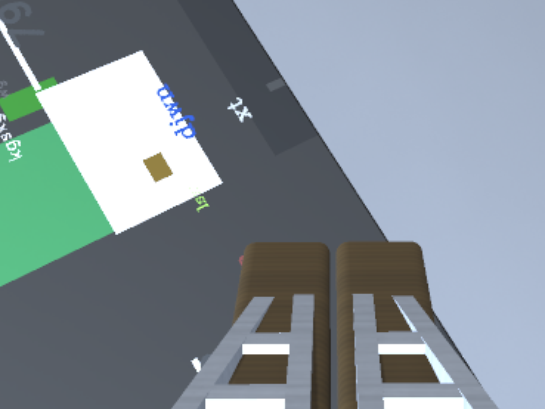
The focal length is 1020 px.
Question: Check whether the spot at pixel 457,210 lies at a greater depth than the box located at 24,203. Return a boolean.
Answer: True

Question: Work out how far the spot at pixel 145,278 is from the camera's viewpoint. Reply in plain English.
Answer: The depth of the spot at pixel 145,278 is 19.7 centimeters.

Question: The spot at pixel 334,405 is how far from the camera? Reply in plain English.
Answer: From the lens, the spot at pixel 334,405 is about 19.5 centimeters away.

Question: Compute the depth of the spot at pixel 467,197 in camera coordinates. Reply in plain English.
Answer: Measured from the camera, the spot at pixel 467,197 is 26.9 centimeters away.

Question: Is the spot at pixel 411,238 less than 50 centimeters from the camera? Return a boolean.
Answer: True

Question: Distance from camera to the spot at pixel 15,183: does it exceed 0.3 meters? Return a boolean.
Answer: False

